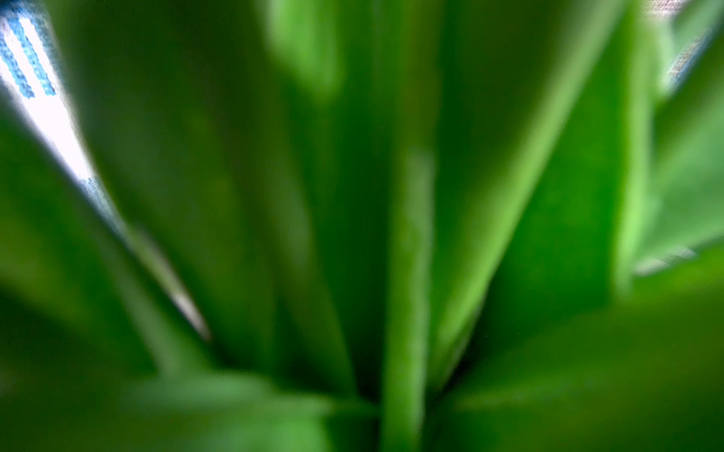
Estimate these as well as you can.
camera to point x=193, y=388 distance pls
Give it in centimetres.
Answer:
6.1cm
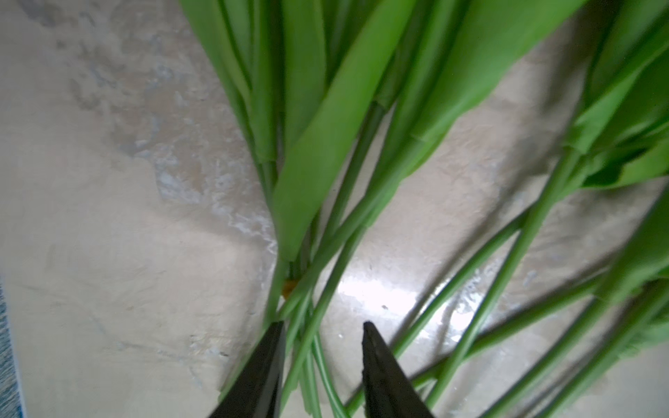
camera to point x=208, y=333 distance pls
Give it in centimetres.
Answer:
13.5cm
